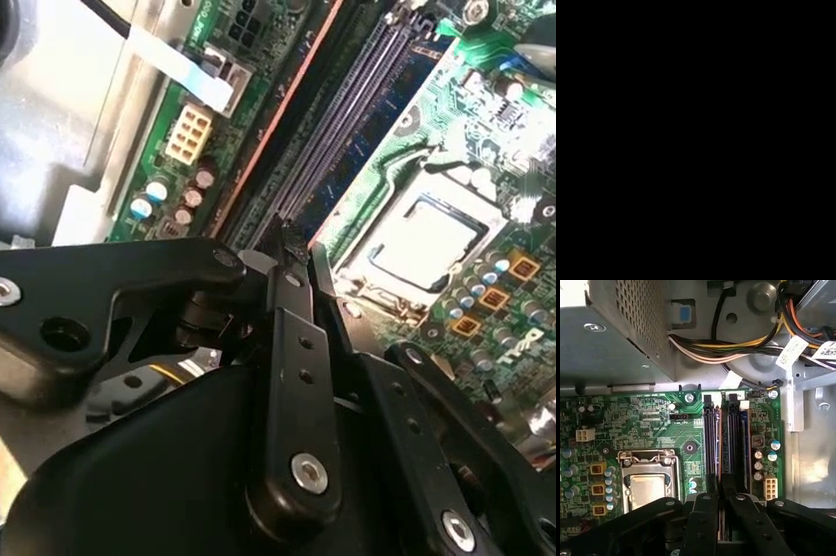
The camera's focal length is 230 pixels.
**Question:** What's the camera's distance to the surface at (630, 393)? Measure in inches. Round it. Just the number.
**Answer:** 8

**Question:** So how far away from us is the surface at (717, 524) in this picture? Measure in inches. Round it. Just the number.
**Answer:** 4

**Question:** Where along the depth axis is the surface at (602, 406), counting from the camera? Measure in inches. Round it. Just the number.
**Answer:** 8

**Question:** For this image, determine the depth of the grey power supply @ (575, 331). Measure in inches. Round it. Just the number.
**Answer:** 3

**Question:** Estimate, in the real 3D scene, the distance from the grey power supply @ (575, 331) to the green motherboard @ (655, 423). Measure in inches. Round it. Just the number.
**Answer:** 5

